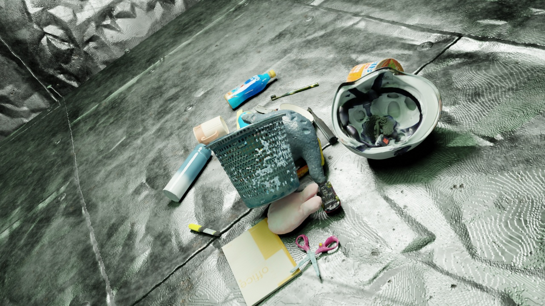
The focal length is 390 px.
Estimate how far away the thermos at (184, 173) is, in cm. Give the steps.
Opposite edges: (205, 146), (169, 198)
Actual span across the view: about 21.4 cm
Apparent span = sqrt((205 - 169)^2 + (198 - 146)^2) = 63 px
Distance from the camera = focal length * actual span / apparent span = 390 * 21.4 / 63 = 132.5 cm
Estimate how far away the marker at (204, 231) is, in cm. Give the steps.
Opposite edges: (188, 225), (220, 234)
Actual span across the view: about 9.6 cm
Apparent span = sqrt((220 - 188)^2 + (234 - 225)^2) = 33 px
Distance from the camera = focal length * actual span / apparent span = 390 * 9.6 / 33 = 113.5 cm
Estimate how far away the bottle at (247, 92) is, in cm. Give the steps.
Opposite edges: (227, 102), (274, 71)
Actual span across the view: about 22.1 cm
Apparent span = sqrt((274 - 227)^2 + (102 - 71)^2) = 56 px
Distance from the camera = focal length * actual span / apparent span = 390 * 22.1 / 56 = 153.9 cm
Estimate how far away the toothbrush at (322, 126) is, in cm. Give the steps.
Opposite edges: (307, 108), (335, 143)
Actual span across the view: about 13.9 cm
Apparent span = sqrt((335 - 307)^2 + (143 - 108)^2) = 45 px
Distance from the camera = focal length * actual span / apparent span = 390 * 13.9 / 45 = 120.5 cm
